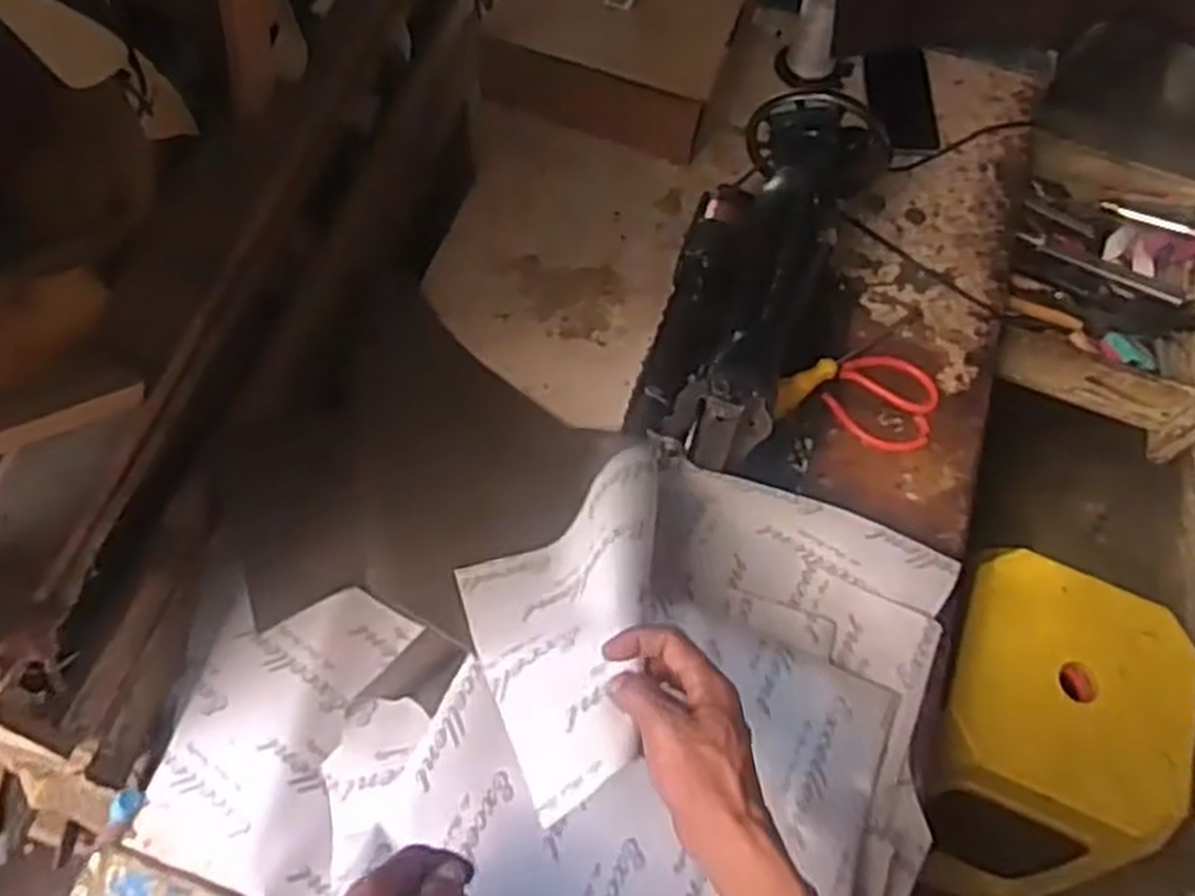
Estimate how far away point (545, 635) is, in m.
0.671
